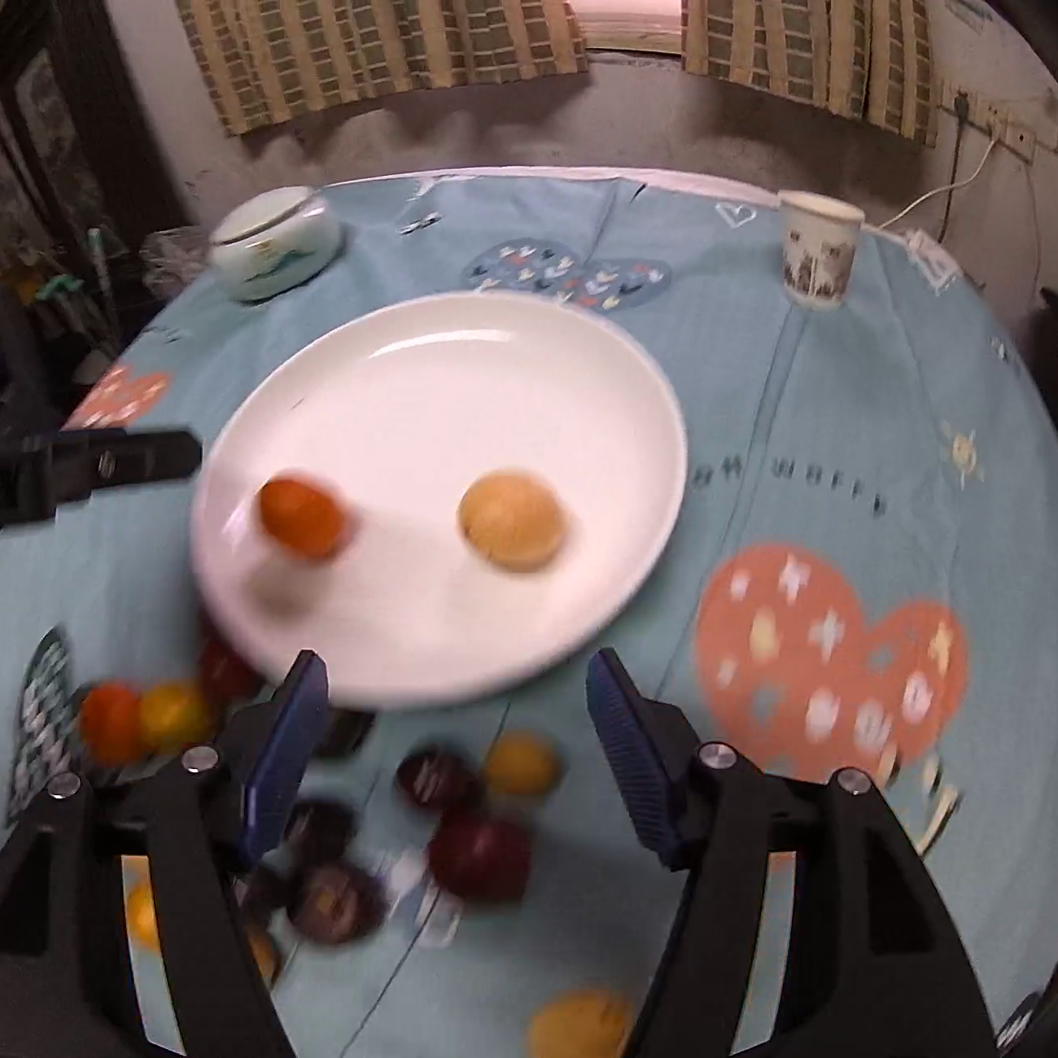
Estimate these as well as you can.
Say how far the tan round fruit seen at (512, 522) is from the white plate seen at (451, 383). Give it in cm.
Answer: The straight-line distance between the tan round fruit seen at (512, 522) and the white plate seen at (451, 383) is 13.0 cm.
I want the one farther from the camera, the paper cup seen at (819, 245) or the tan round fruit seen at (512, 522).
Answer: As for the paper cup seen at (819, 245) and the tan round fruit seen at (512, 522), the farther away is the paper cup.
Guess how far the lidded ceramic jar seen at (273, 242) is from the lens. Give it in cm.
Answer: Along the camera's viewing axis, the lidded ceramic jar seen at (273, 242) is 37.8 cm out.
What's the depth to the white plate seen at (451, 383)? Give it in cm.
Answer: The distance from the camera to the white plate seen at (451, 383) is 29.3 cm.
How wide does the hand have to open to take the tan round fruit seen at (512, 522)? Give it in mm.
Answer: In reality, the tan round fruit seen at (512, 522) is 47 mm wide.
